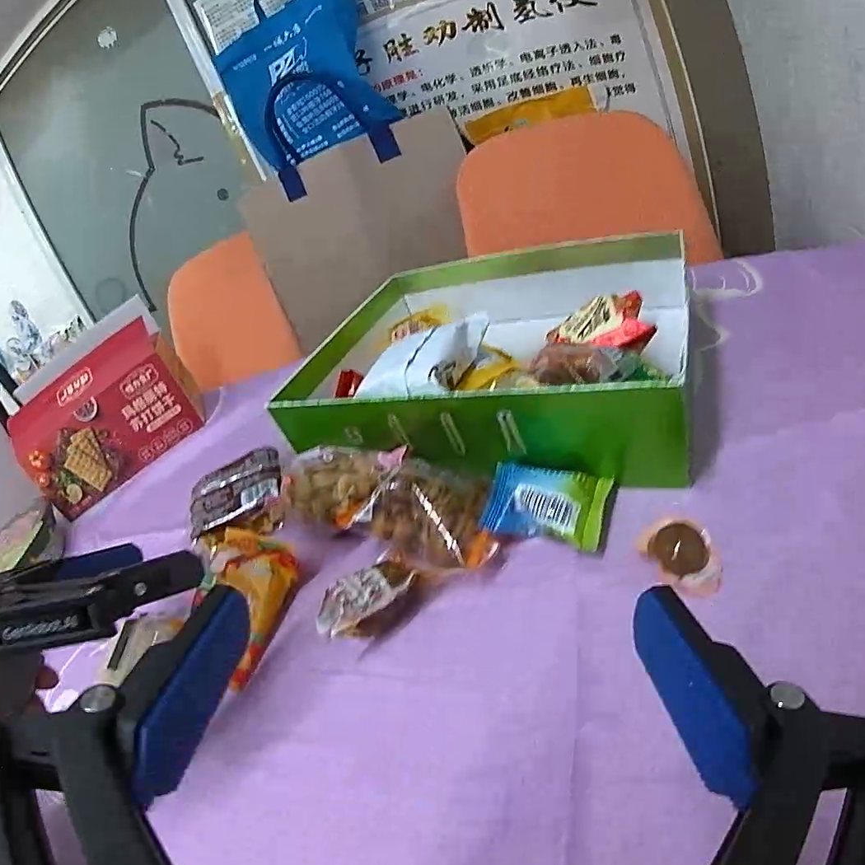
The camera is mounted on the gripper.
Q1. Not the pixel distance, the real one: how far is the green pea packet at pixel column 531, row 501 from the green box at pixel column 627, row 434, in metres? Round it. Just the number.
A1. 0.06

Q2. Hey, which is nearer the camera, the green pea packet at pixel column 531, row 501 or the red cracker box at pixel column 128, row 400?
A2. green pea packet

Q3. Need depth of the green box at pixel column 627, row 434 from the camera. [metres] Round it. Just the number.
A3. 0.24

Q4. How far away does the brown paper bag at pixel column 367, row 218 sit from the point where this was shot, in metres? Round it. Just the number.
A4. 0.79

